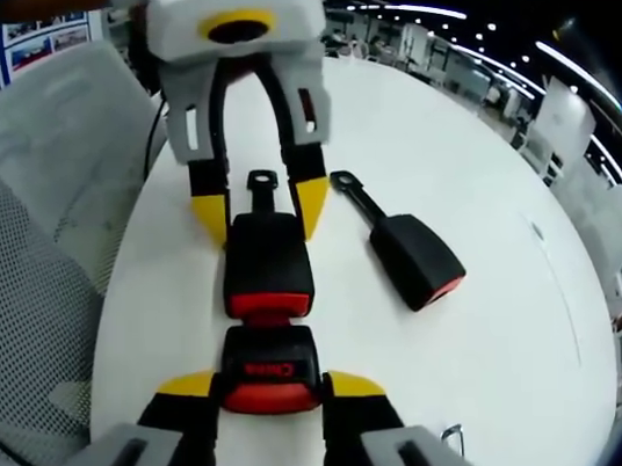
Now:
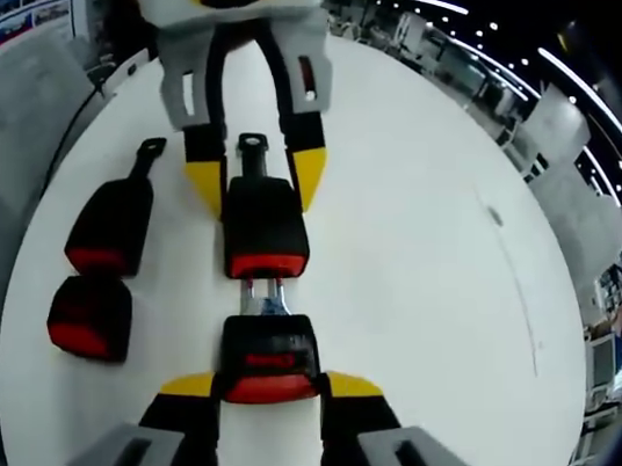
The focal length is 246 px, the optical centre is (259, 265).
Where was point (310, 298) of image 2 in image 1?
[443, 323]
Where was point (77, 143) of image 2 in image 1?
[154, 167]
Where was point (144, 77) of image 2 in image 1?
hidden
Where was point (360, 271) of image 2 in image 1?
[467, 295]
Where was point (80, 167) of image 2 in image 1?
[172, 194]
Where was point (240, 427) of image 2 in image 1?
hidden
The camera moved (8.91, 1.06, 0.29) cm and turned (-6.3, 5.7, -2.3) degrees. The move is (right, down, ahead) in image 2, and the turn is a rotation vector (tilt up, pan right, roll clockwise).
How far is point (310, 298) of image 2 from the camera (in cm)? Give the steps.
Same point in image 1: (443, 323)
Lens distortion: too large to triangulate
Estimated depth ≈ 16.0 cm
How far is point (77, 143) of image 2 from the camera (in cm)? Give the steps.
Same point in image 1: (154, 167)
Lens distortion: too large to triangulate
Estimated depth ≈ 21.2 cm
